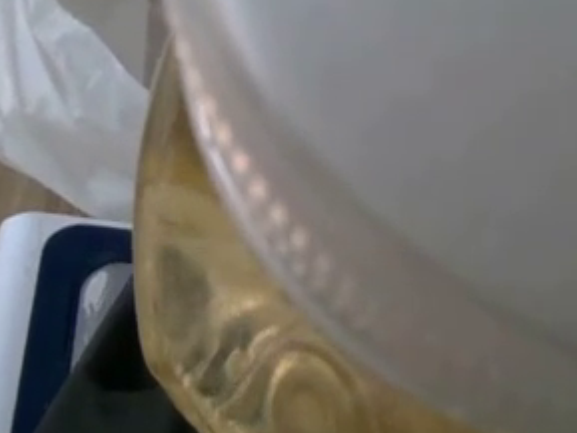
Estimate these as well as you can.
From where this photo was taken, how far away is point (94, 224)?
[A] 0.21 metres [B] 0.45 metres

[A] 0.21 metres

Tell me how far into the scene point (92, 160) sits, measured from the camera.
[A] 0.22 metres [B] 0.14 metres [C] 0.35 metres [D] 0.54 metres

[A] 0.22 metres

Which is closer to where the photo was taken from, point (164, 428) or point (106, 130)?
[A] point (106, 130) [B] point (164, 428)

[B] point (164, 428)

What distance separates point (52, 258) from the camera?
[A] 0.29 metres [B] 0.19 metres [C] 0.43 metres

[B] 0.19 metres

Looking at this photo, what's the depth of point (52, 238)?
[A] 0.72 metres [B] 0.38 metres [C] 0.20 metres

[C] 0.20 metres

